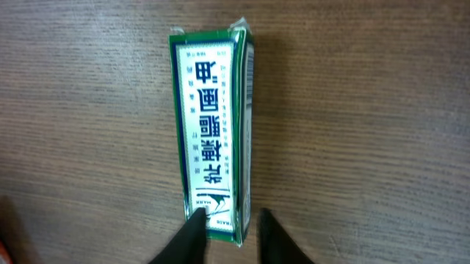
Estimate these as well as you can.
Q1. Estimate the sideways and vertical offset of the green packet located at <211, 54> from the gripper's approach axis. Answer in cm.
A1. Left 0.8 cm; up 6.0 cm.

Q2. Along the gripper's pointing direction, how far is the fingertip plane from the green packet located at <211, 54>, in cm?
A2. 2.1 cm.

